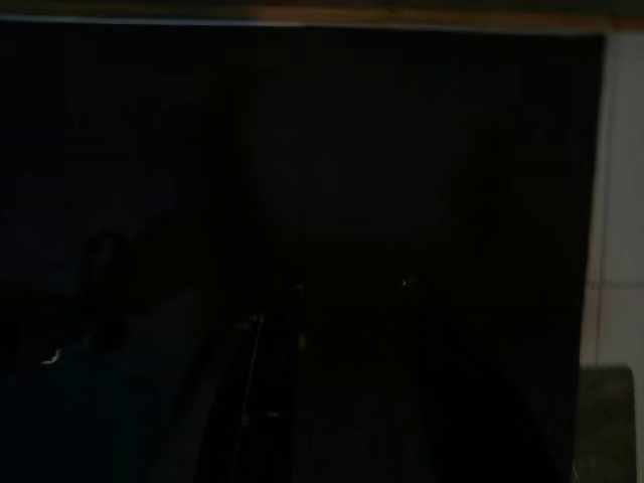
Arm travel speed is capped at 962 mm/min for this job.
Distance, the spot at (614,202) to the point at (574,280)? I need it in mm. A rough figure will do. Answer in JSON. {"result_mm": 140}
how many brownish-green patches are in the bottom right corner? just one
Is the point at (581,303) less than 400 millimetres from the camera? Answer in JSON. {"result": false}
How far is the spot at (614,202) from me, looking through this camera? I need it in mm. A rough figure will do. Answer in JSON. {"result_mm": 654}
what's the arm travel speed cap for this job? It's capped at 962 mm/min.
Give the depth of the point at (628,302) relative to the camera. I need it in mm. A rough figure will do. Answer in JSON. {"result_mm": 657}
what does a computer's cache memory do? It keeps frequently used data close to the processor so it can be accessed faster.
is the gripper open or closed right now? Can't tell, it's too dark to make out the jaws.
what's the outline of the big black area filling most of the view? roughly rectangular
